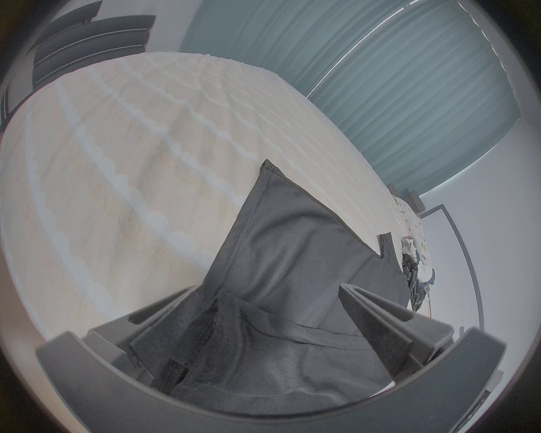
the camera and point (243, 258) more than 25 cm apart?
no

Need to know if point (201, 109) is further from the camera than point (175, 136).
yes

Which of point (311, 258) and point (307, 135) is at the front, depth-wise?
The closer one is point (311, 258).

